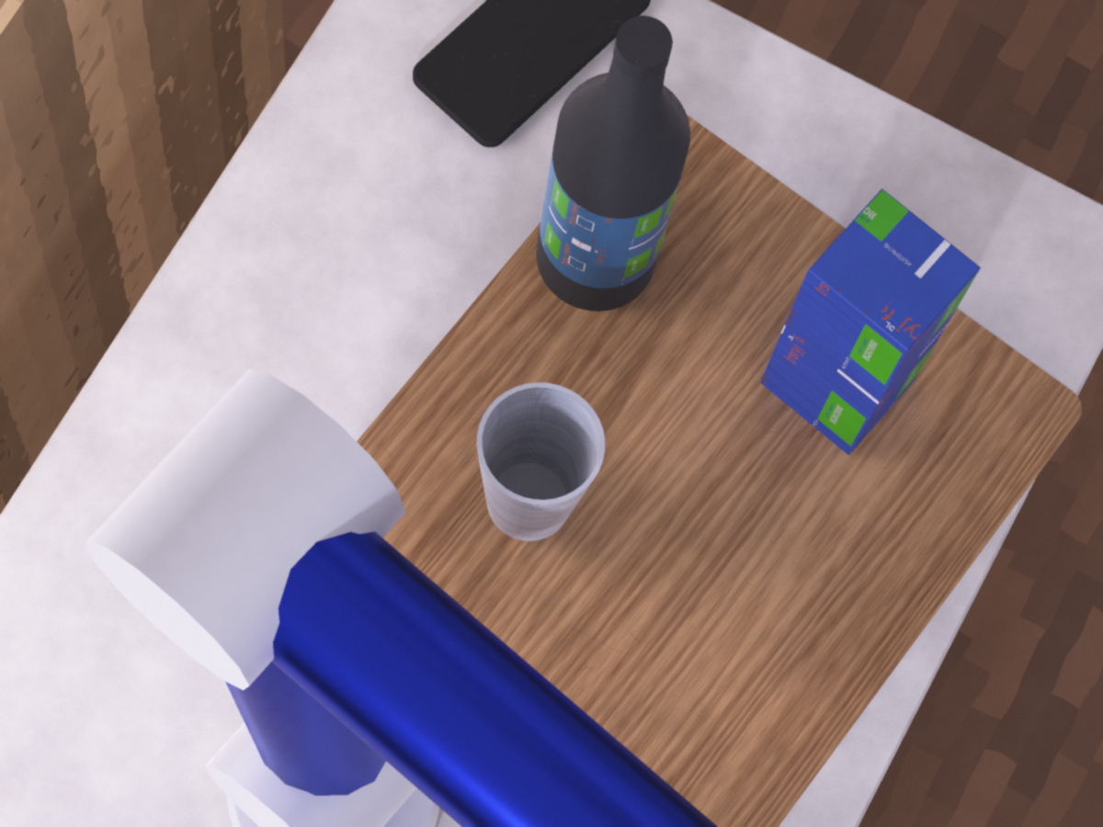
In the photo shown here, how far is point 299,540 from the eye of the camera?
3.756ft

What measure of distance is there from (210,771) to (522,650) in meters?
0.246

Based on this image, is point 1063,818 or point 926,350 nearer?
point 926,350

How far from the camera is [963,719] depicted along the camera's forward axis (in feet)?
7.628

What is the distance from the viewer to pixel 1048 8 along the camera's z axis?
2547mm

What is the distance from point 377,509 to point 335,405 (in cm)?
52.7

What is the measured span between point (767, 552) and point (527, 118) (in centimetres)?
32.0

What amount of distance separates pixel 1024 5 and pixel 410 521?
3.656 ft

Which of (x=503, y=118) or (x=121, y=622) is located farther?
(x=503, y=118)

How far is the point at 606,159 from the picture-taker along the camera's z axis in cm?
152.8

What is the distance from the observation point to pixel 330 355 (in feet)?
5.576

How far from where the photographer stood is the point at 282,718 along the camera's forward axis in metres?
1.310

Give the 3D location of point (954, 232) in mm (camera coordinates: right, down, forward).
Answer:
(257, -115, 1755)

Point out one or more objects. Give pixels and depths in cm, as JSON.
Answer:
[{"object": "bottle", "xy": [614, 175], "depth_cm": 153.5}, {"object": "cup", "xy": [538, 458], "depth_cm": 167.3}]

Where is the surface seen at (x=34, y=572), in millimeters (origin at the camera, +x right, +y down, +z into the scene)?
(-309, 95, 1643)

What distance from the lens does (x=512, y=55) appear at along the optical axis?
1.764 m

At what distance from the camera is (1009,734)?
2.324m

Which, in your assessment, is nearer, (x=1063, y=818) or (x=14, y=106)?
(x=14, y=106)
